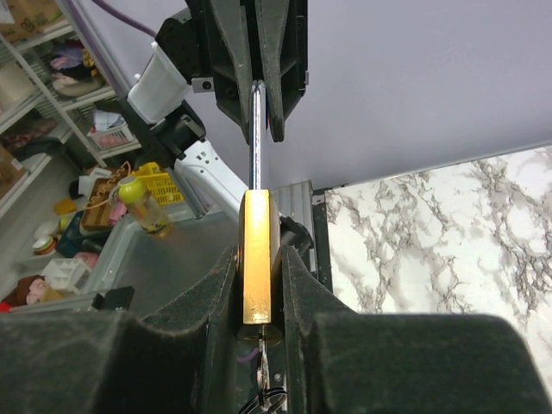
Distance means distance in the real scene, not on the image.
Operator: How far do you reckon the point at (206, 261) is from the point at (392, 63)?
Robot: Roughly 572 mm in a straight line.
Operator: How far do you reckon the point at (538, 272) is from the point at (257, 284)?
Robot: Roughly 604 mm in a straight line.
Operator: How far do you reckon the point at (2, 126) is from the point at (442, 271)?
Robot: Roughly 2365 mm in a straight line.
